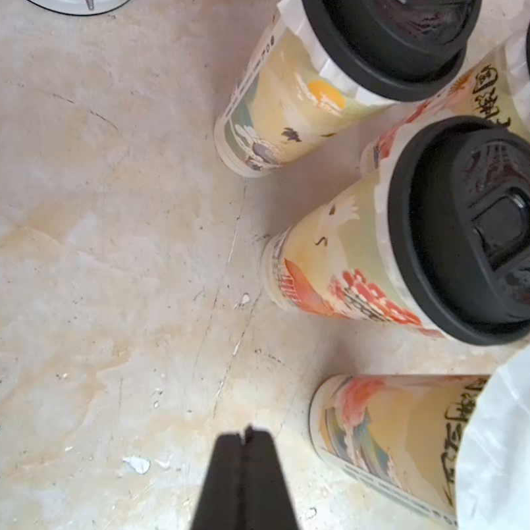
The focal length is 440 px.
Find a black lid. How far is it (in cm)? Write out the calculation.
Location: (477, 213)
Edges: (465, 117), (493, 343)
Apparent size = √((493 − 465)² + (343 − 117)²) = 228 px
Real size ≈ 8.7 cm
Depth = focal length × real size / apparent size = 440 × 8.7 / 228 = 16.8 cm
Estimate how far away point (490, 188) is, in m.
0.174
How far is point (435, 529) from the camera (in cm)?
33.6
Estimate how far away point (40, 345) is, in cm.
26.8
